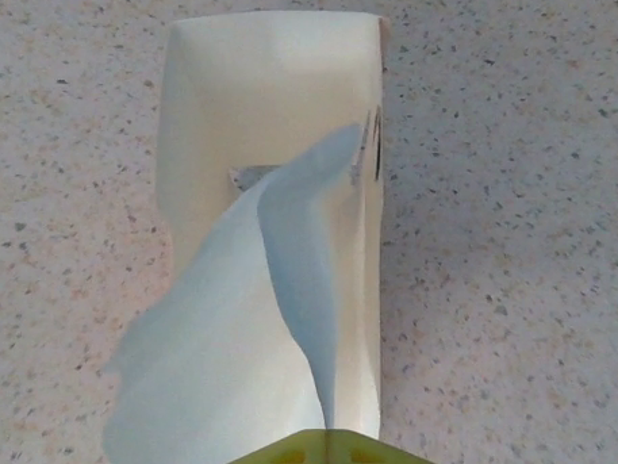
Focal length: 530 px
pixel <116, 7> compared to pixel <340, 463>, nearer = Pixel <340, 463>.
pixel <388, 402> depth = 20.9 cm.
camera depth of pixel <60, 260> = 22.5 cm.
